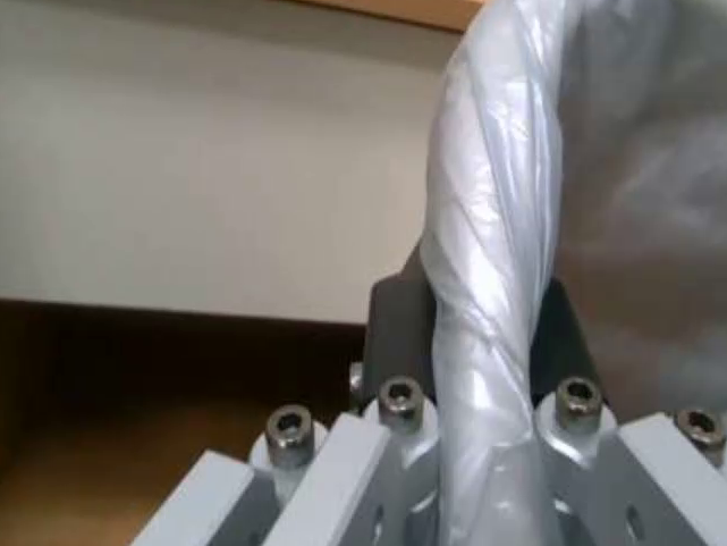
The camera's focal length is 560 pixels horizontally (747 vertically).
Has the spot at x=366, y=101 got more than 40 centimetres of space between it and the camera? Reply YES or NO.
NO

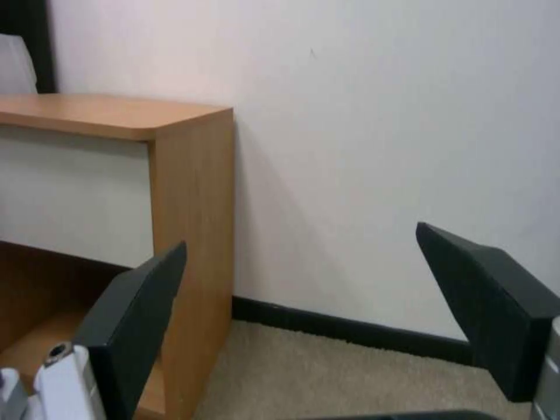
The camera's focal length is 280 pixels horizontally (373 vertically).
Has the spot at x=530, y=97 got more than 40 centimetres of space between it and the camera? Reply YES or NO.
YES

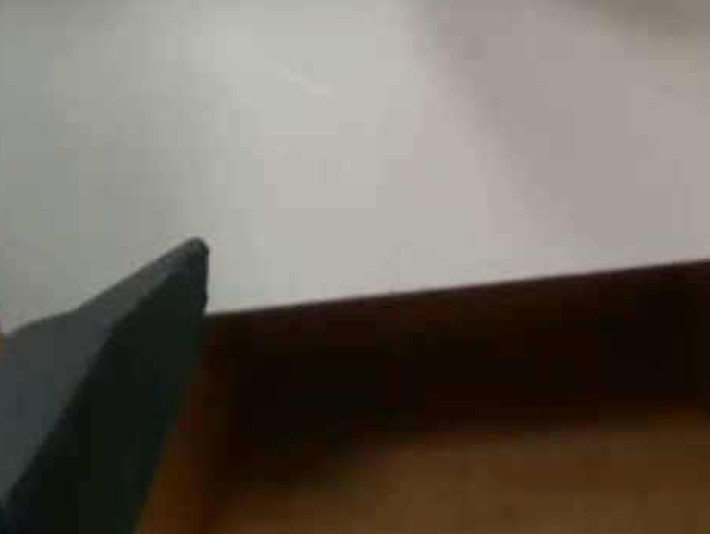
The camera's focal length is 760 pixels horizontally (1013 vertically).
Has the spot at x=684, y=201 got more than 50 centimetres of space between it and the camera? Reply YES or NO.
NO

